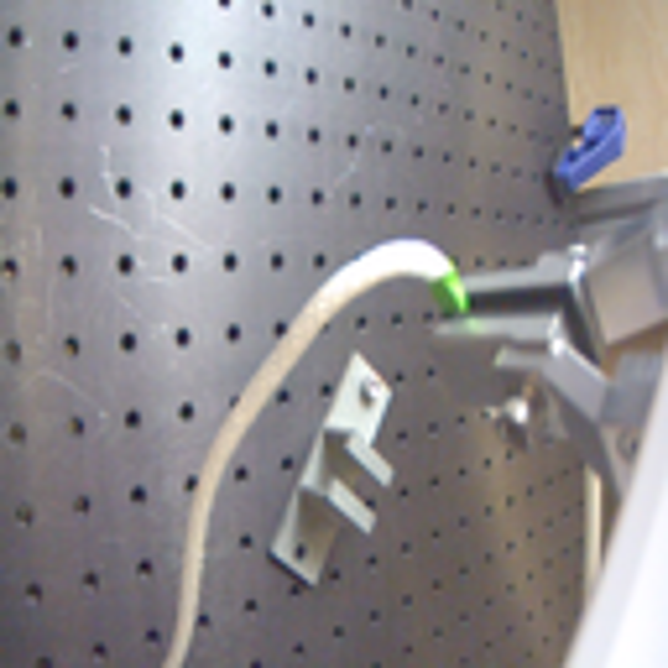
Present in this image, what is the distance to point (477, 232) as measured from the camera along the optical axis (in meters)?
0.351

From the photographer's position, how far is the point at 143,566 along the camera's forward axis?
9.08 inches

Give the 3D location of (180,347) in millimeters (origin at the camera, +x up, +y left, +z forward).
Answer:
(-3, 70, 235)

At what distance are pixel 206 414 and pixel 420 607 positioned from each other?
0.542 feet

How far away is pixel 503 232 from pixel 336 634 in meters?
0.227

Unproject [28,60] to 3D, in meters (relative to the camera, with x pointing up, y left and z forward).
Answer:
(0.087, 0.129, 0.194)

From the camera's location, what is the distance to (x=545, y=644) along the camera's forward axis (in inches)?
15.91

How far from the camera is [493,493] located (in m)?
0.358

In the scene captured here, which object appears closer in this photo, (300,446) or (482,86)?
(300,446)

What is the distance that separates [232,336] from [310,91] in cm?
10.4

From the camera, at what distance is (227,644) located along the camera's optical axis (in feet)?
0.800

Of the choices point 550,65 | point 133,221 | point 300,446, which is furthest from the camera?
point 550,65

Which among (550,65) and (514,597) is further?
(550,65)

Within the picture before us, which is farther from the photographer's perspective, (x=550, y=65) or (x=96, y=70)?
(x=550, y=65)

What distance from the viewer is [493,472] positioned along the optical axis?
0.358 meters

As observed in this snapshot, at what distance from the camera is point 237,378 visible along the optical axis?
25.1 cm

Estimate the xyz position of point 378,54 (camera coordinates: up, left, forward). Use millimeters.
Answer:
(124, -23, 304)

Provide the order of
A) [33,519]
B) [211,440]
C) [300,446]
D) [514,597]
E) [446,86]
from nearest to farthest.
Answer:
1. [33,519]
2. [211,440]
3. [300,446]
4. [446,86]
5. [514,597]

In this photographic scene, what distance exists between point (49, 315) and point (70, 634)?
10.1 cm

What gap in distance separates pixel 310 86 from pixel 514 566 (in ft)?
0.928

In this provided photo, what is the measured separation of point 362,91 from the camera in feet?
0.972

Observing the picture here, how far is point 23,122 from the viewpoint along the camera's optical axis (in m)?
0.193

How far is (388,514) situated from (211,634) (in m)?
0.113
